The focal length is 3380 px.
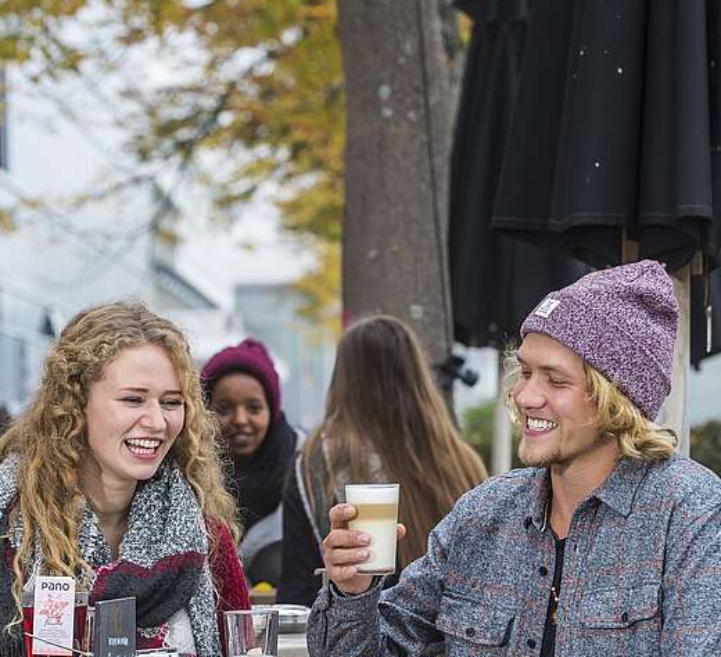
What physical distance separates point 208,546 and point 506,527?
3.45 ft

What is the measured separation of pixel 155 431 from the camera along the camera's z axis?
307 inches

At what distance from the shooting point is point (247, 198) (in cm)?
3388

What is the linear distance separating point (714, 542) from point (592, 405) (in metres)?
0.48

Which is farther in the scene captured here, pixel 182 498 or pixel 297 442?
pixel 297 442

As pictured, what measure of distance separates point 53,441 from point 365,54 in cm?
736

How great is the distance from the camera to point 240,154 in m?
32.8

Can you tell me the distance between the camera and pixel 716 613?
659 centimetres

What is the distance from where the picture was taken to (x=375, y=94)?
15.0 m

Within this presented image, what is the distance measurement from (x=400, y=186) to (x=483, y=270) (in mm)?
1811

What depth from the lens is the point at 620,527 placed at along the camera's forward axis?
697cm

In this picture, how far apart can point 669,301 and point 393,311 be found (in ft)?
24.5

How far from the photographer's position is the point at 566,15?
942 centimetres

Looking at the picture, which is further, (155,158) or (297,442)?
(155,158)

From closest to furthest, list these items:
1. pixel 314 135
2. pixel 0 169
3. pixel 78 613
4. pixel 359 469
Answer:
1. pixel 78 613
2. pixel 359 469
3. pixel 314 135
4. pixel 0 169

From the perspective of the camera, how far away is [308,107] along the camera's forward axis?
2817 cm

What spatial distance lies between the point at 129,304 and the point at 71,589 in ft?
6.47

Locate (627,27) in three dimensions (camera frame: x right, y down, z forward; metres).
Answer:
(0.72, -0.81, 9.06)

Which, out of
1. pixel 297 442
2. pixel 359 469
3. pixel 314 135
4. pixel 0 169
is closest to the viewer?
pixel 359 469

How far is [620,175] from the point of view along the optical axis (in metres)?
8.97

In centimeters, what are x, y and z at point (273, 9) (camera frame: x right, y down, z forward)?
(-64, -237, 2508)

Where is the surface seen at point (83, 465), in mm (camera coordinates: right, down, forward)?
(-652, 322, 7953)

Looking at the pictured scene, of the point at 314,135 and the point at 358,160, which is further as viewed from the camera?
the point at 314,135
